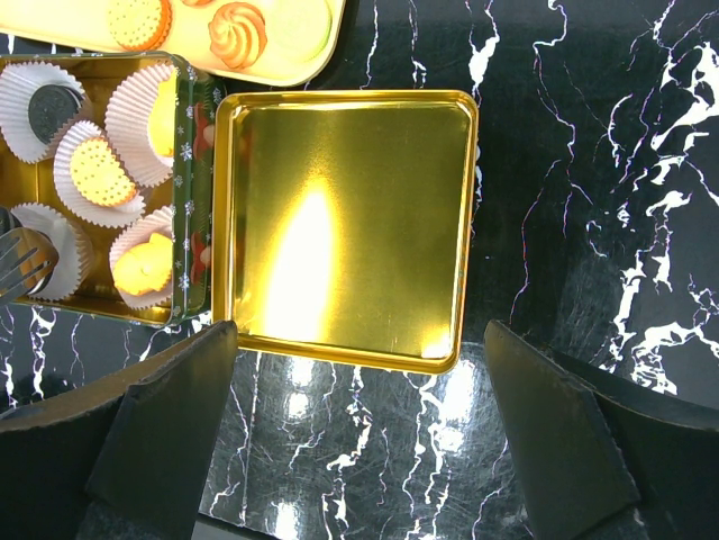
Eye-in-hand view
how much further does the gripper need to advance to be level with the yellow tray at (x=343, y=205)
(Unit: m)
0.145 m

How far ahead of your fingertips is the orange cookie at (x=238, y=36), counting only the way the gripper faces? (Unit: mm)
221 mm

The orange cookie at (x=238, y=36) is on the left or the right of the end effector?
left

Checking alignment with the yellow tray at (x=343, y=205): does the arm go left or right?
left

